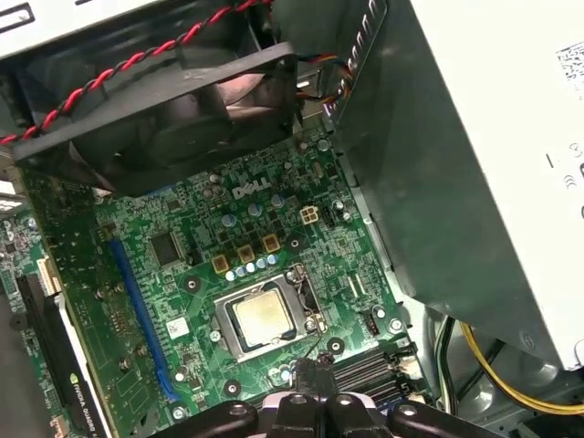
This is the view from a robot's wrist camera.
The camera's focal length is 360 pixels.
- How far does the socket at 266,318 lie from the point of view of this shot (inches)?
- 9.4 inches
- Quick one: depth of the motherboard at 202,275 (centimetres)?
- 24.5 centimetres
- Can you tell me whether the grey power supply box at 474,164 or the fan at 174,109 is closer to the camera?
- The grey power supply box
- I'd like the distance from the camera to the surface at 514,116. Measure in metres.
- 0.109 metres
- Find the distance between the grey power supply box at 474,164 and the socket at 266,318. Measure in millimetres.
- 167 millimetres
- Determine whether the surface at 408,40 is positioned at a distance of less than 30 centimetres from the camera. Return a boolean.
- True
